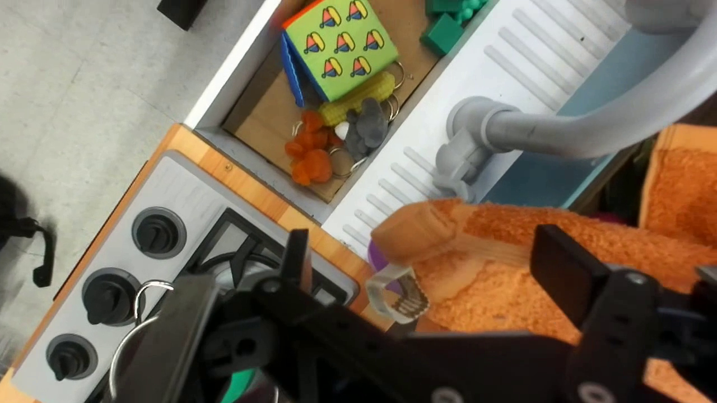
### Which of the two, the spot at column 517, row 287 or the white ridged ledge @ column 425, row 123, is further from the camera?
Looks like the white ridged ledge @ column 425, row 123.

### Would you say the patterned cube @ column 344, row 50 is behind the orange towel @ column 493, row 299, depth-wise, from the camera's view? True or false?
true

### Compute the depth of the orange plush @ column 311, row 151 in camera coordinates.
Depth: 41.1 cm.

### How far back from the lens is the grey plush @ column 368, row 125?
Maybe 39.8 cm.

